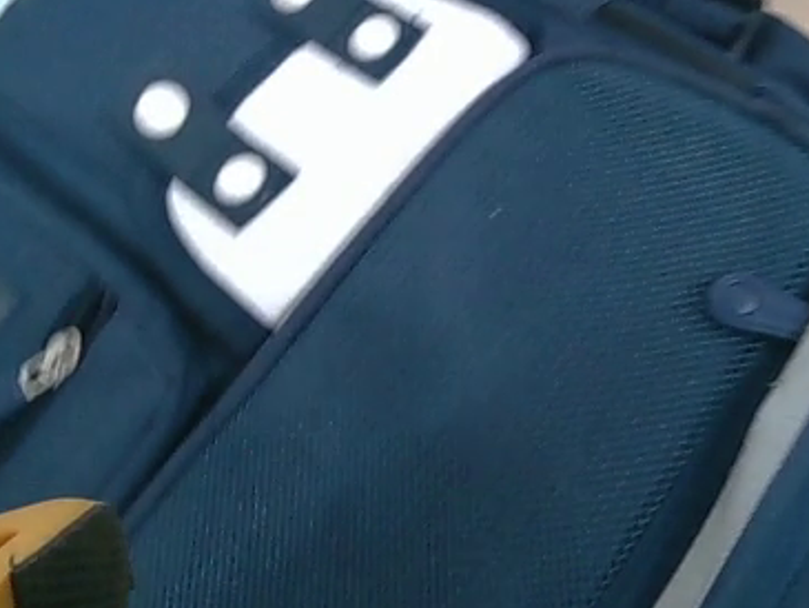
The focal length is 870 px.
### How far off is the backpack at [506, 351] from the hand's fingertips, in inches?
5 inches.

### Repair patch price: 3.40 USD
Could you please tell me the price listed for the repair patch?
3.40 USD

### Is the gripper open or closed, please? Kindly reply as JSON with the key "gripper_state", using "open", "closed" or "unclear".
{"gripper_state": "unclear"}

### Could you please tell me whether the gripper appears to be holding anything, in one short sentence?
The gripper does not appear to be holding anything, though only a small part of it is in view.

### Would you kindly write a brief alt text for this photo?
Close-up of a dark blue bag with a white design

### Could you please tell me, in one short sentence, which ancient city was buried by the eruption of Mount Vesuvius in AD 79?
The Roman city of Pompeii was buried by the eruption of Mount Vesuvius in AD 79.

